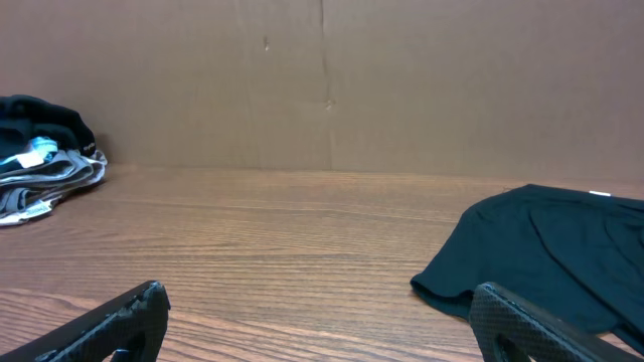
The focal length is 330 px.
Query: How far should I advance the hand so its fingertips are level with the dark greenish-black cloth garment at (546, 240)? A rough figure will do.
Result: 0.26 m
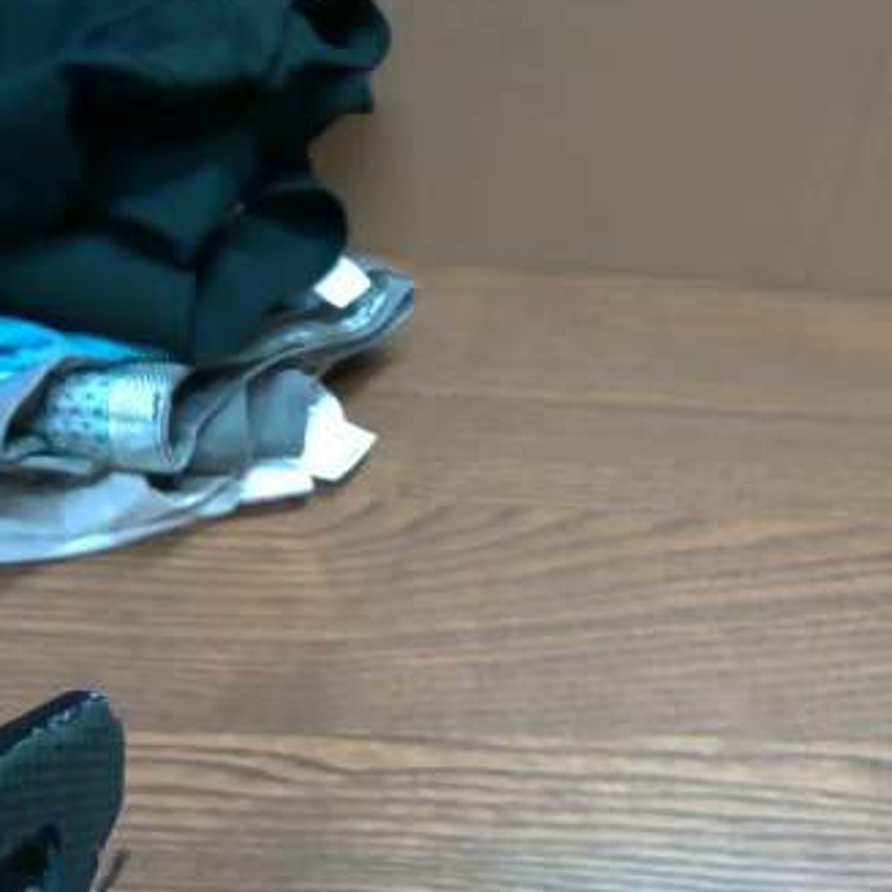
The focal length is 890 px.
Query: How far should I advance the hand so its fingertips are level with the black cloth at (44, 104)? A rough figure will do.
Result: 0.23 m
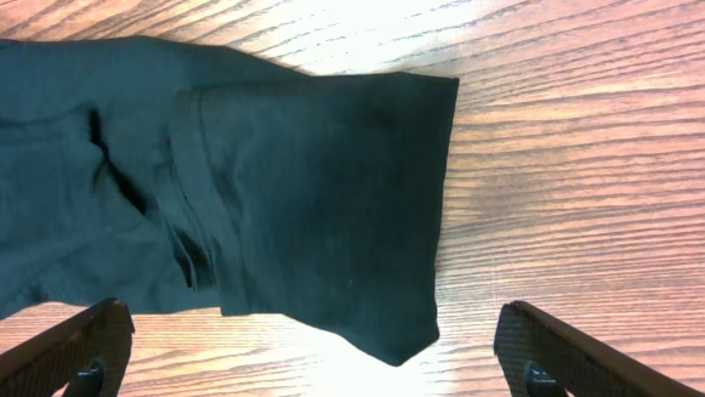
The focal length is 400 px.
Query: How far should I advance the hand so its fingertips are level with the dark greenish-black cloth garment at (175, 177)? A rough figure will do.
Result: 0.14 m
